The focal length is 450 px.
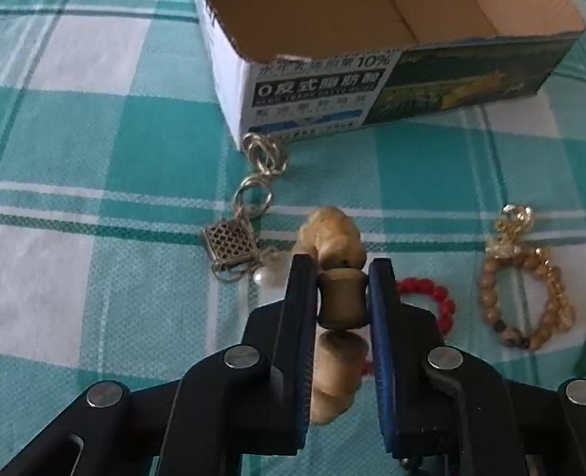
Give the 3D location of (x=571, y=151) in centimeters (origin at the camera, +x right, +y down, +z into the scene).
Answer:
(23.9, -6.6, 33.1)

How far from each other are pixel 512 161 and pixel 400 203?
0.11m

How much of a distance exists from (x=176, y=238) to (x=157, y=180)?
38mm

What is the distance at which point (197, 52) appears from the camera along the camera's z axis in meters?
0.30

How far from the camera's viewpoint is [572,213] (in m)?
0.30

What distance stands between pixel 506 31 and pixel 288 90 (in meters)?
0.27

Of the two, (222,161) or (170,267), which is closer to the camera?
(170,267)

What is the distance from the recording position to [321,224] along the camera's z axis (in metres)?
0.13

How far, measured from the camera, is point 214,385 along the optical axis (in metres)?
0.07

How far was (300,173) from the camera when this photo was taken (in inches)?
10.95

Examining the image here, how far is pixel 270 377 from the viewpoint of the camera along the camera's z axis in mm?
78

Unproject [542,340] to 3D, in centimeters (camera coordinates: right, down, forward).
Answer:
(15.6, 7.2, 25.3)

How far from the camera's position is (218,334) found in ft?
0.77

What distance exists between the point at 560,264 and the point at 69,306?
318 millimetres

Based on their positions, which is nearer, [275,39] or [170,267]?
[170,267]

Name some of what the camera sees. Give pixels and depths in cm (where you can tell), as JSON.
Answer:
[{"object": "tan wooden bead bracelet", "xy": [336, 250]}, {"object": "tan-and-gold bead bracelet", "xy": [525, 294]}, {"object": "red bead bracelet", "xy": [439, 297]}, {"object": "empty open cardboard box", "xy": [380, 82], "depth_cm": 25.3}, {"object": "charm", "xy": [240, 228], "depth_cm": 24.6}]

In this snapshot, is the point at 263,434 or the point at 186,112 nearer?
the point at 263,434

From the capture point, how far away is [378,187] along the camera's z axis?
0.931ft
